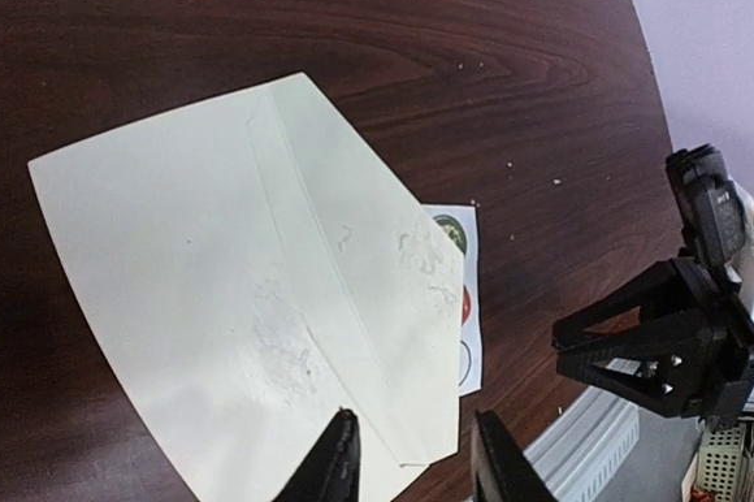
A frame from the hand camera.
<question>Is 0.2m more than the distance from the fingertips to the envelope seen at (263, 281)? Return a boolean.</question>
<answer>True</answer>
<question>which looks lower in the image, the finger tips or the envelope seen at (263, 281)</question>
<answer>The finger tips</answer>
